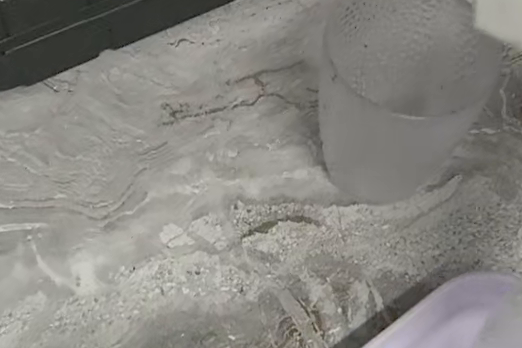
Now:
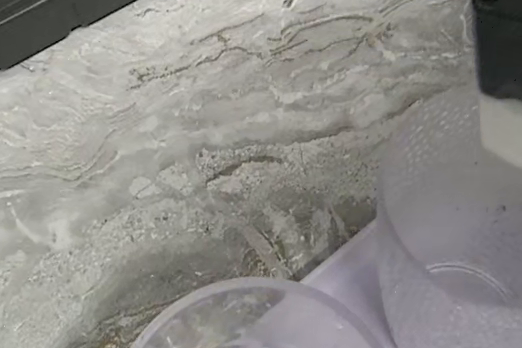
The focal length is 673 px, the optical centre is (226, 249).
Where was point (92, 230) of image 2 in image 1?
[119, 277]
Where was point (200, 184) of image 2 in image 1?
[235, 239]
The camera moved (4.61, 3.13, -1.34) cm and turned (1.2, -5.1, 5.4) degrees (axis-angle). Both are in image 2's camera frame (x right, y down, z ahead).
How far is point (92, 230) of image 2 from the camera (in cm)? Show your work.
Same point in image 1: (119, 277)
Lens distortion: small
Corrected for the turn = (119, 277) rotated by (-1.2, 5.1, -5.4) degrees = (183, 298)
Parallax in x = 183 - 92 = 91 px
Pixels from centre = 183 - 226 = -43 px
Depth = (focal length * move right - pixels from centre * move ahead) / parallax = (673 * 4.61 - (-43) * (-1.34)) / 91 = (3102.53 - 57.62) / 91 = 3044.91 / 91 = 33.5 cm
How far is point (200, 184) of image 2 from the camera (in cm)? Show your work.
Same point in image 1: (235, 239)
Lens distortion: small
Corrected for the turn = (235, 239) rotated by (-1.2, 5.1, -5.4) degrees = (295, 249)
Parallax in x = 295 - 200 = 95 px
Pixels from centre = 295 - 226 = 69 px
Depth = (focal length * move right - pixels from centre * move ahead) / parallax = (673 * 4.61 - 69 * (-1.34)) / 95 = (3102.53 - (-92.46)) / 95 = 3194.99 / 95 = 33.6 cm
